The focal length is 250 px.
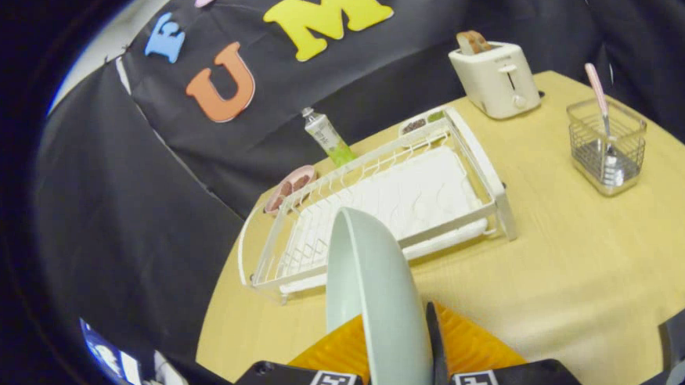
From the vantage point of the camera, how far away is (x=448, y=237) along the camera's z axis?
0.279 metres

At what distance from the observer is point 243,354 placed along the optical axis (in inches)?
14.91

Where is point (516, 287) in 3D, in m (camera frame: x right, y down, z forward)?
(0.167, 0.110, 0.189)

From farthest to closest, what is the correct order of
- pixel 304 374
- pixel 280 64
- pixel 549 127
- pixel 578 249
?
pixel 280 64 > pixel 549 127 > pixel 578 249 > pixel 304 374

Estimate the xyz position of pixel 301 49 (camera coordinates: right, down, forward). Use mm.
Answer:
(-169, -521, 682)

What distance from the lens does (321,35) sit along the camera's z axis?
0.644 meters

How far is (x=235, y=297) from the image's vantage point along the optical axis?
1.865ft

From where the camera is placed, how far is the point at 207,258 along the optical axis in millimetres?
938

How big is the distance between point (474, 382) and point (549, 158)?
383 millimetres

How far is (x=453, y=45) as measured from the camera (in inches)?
23.21

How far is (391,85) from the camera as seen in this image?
0.724 m

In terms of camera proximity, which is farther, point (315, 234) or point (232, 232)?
point (232, 232)

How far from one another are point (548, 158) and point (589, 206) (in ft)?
0.426

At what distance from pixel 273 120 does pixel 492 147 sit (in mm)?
732

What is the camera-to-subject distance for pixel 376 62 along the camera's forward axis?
2.231ft

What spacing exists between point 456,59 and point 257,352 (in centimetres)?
80.1

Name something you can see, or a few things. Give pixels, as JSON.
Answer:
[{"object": "basket", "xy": [606, 146]}]

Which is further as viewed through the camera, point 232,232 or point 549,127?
point 232,232
